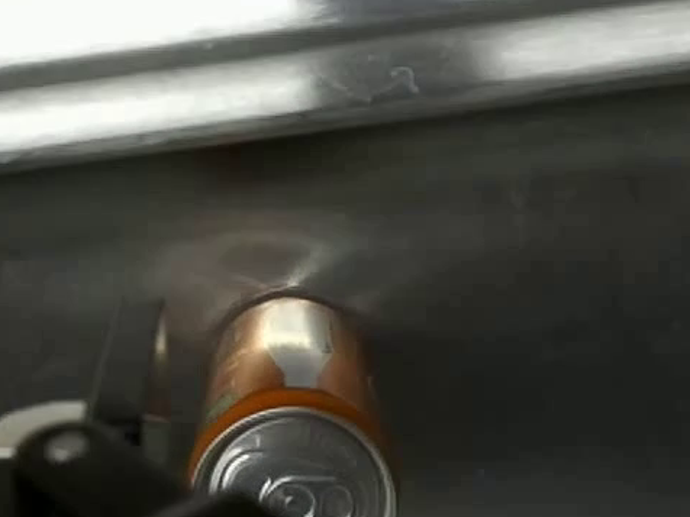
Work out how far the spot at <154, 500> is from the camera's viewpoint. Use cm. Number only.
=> 10.3
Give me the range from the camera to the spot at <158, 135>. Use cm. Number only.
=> 22.9
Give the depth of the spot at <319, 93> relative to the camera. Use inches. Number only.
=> 9.0
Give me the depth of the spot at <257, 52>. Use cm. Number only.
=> 22.2
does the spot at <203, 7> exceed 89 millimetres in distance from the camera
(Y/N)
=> Y
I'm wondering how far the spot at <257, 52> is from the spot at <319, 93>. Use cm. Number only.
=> 1.6
